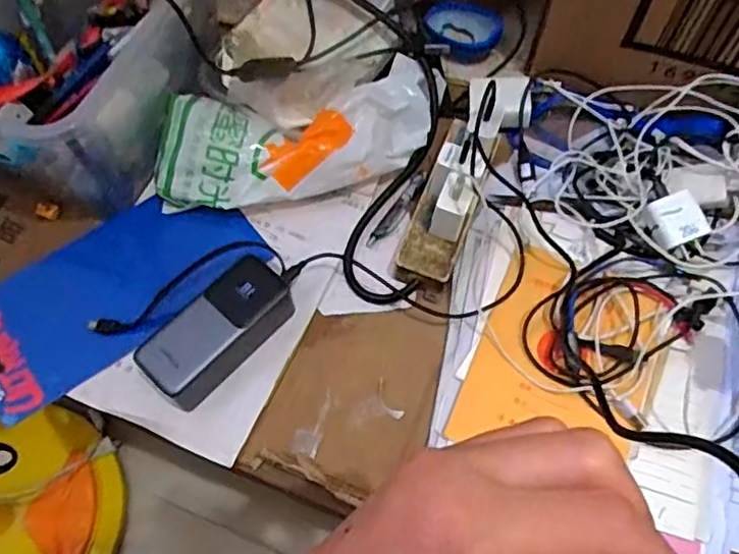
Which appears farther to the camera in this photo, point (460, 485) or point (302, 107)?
point (302, 107)

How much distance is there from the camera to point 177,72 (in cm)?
58.3

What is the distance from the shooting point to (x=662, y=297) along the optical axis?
1.773 ft

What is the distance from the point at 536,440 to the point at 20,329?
0.49 meters

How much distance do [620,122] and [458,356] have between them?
1.004 feet

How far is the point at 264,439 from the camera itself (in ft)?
1.67

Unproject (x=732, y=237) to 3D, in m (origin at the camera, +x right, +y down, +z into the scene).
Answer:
(0.331, -0.036, 0.576)

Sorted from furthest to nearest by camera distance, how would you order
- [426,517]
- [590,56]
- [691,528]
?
[590,56]
[691,528]
[426,517]

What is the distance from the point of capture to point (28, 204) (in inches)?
22.92

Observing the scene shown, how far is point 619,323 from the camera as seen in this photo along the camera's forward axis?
1.738 ft

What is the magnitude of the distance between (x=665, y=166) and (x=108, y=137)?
50.7cm

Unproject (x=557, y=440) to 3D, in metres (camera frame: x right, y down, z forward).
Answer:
(0.054, 0.047, 0.181)

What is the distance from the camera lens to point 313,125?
1.906ft

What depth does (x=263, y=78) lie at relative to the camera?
578mm

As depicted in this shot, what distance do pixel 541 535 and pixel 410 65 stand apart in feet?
1.80

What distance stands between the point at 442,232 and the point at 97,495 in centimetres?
61.6

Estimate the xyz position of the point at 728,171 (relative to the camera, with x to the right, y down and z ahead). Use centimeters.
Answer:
(32.1, -9.4, 56.5)

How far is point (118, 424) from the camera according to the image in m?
0.85

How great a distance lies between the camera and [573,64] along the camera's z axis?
0.65 meters

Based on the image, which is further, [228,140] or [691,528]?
[228,140]

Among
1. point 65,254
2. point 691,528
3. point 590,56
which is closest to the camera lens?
point 691,528

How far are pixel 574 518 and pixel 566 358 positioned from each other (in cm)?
37.0

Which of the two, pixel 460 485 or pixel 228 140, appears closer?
pixel 460 485
